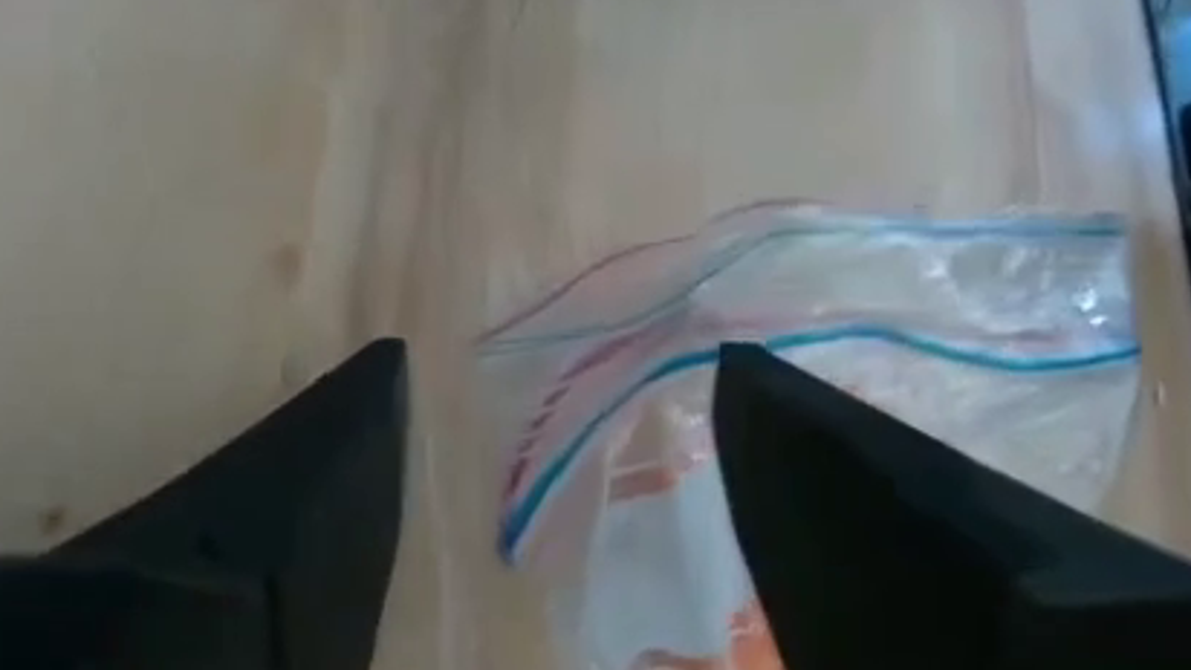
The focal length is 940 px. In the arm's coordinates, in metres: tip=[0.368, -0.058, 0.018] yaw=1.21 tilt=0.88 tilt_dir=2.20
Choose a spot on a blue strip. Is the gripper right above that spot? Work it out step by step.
Blue strip: at (860, 333)
Going straight down, the gripper lands at: (446, 407)
Error right in the picture ≈ 0.097 m
Error up in the picture ≈ 0.023 m
Picture right, in the arm's axes = (cos(yaw), sin(yaw)) = (cos(1.21), sin(1.21)) = (0.353, 0.936)
Picture up, in the arm's axes = (-sin(yaw), cos(yaw)) = (-0.936, 0.353)
Move = error right × picture right + error up × picture up = 0.097 × (0.353, 0.936) + 0.023 × (-0.936, 0.353) = (0.013, 0.099) m
New position = tip + move = (0.368, -0.058) + (0.013, 0.099) = (0.381, 0.041) m
Length of the move = √(0.013² + 0.099²) = 0.100 m
Lined up (within 0.02 m)? 0.100 ≥ 0.02, so no
